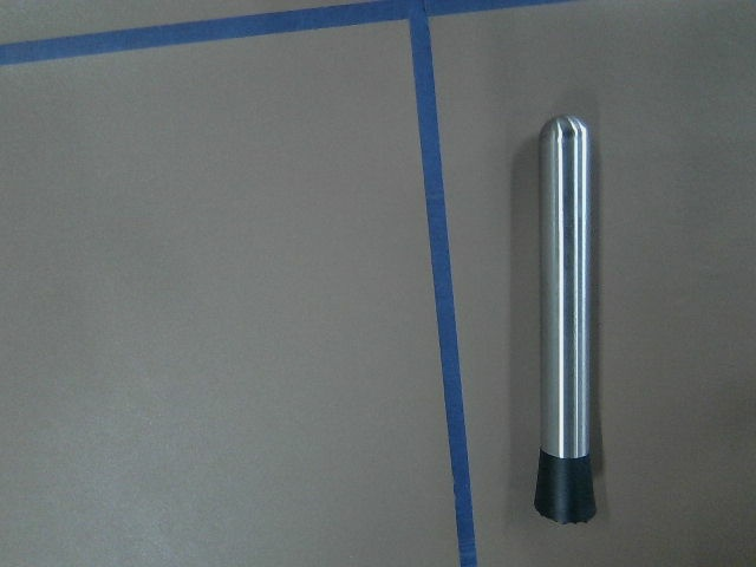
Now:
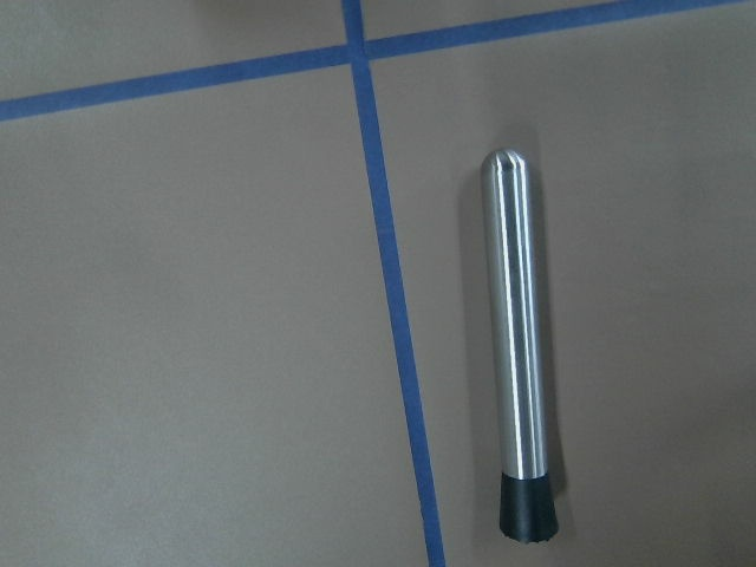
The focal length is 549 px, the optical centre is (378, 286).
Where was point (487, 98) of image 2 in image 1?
[548, 62]
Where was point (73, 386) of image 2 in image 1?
[103, 343]
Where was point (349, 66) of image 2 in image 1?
[407, 22]
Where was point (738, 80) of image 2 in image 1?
out of view
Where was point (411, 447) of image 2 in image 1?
[448, 421]
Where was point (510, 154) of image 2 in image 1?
[572, 120]
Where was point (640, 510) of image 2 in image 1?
[677, 497]
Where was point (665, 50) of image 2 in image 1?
[734, 21]
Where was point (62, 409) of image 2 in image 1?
[90, 366]
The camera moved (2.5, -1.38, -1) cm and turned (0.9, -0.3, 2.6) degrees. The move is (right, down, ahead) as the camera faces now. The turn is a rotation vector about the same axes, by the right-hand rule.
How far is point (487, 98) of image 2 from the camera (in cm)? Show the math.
In image 1: (548, 62)
Lens distortion: small
With the camera's turn undone = (548, 62) rotated by (-0.9, 0.3, -2.6) degrees = (540, 64)
Parallax in x = 540 - 487 = 53 px
Pixels from centre = 540 - 378 = 162 px
Depth = (focal length * move right - pixels from centre * move ahead) / parallax = (549 * 2.5 - 162 * (-1)) / 53 = (1372.5 - (-162)) / 53 = 1534.5 / 53 = 29.0 cm
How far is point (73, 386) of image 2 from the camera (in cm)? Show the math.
In image 1: (103, 343)
Lens distortion: small
With the camera's turn undone = (103, 343) rotated by (-0.9, 0.3, -2.6) degrees = (109, 364)
Parallax in x = 109 - 73 = 36 px
Pixels from centre = 109 - 378 = -269 px
Depth = (focal length * move right - pixels from centre * move ahead) / parallax = (549 * 2.5 - (-269) * (-1)) / 36 = (1372.5 - 269) / 36 = 1103.5 / 36 = 30.7 cm
